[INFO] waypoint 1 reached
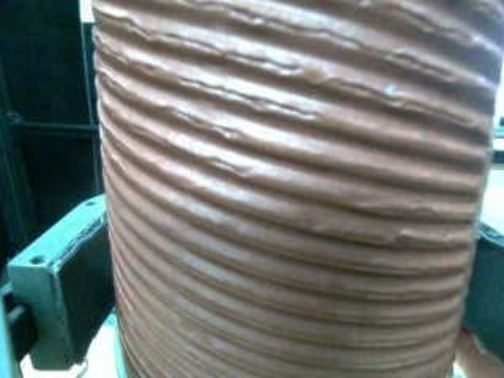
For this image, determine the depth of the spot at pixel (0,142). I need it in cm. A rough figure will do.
Around 112 cm.
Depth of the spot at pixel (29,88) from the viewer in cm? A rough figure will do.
Roughly 114 cm from the viewpoint.
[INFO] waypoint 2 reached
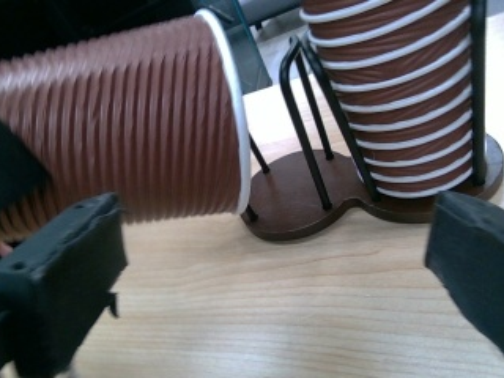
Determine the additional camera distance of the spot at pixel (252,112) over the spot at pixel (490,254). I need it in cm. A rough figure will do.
I'd say 42 cm.
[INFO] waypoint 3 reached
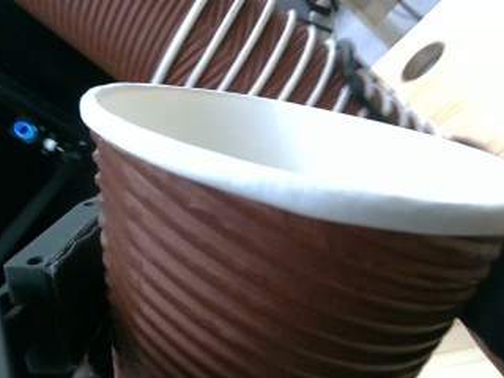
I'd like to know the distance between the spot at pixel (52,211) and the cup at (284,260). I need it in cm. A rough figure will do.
roughly 147 cm
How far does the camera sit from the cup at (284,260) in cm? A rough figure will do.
About 5 cm from the camera.
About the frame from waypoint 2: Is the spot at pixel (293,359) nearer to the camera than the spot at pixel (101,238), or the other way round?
The spot at pixel (101,238) sits closer.
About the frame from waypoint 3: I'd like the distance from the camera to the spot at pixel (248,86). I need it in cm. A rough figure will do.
16 cm.
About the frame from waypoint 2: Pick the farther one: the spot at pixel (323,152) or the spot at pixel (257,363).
the spot at pixel (323,152)
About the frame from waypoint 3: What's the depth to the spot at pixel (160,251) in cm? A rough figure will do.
It's about 5 cm away.
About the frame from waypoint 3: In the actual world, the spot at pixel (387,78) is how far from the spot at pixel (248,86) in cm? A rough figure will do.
Approximately 30 cm.
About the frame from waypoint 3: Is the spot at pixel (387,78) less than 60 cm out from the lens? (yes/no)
yes
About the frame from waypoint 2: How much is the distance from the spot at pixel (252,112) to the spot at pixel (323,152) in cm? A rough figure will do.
Close to 20 cm.
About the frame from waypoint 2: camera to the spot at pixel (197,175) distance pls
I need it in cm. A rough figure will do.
Close to 11 cm.
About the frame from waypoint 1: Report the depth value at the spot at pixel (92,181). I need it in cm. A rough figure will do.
Estimated at 120 cm.
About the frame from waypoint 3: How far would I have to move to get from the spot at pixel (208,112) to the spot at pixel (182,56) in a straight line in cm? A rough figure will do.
Somewhere around 6 cm.
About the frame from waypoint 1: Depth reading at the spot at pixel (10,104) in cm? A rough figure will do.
About 115 cm.
